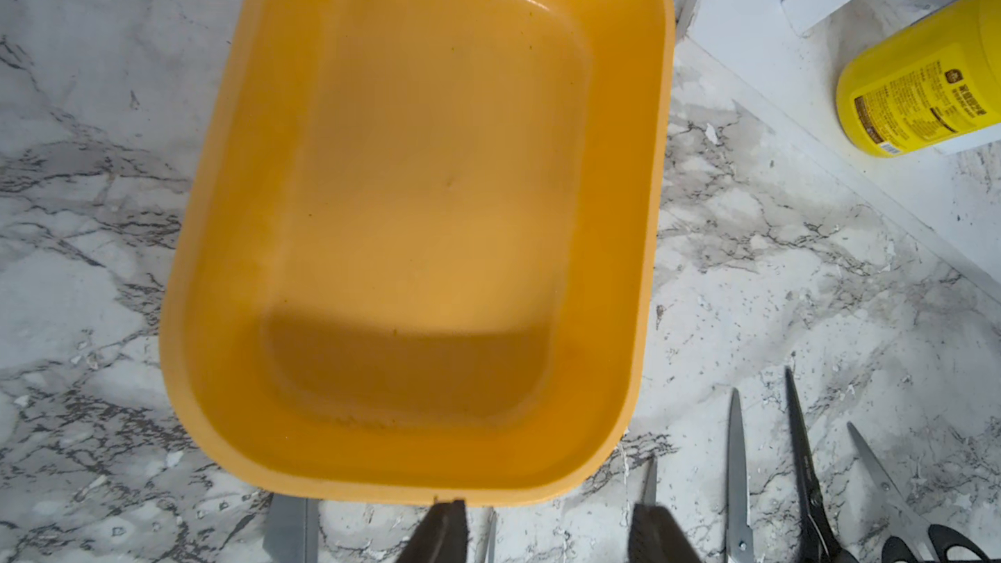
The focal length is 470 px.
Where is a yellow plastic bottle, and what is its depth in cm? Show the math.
Location: (982, 64)
Edges: (944, 8), (1000, 121)
Apparent size = √((1000 − 944)² + (121 − 8)²) = 126 px
True size ≈ 6.8 cm
Depth = focal length × true size ÷ apparent size = 470 × 6.8 ÷ 126 = 25.4 cm
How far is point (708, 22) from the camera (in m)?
0.30
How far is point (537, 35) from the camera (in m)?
0.27
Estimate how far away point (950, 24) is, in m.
0.26
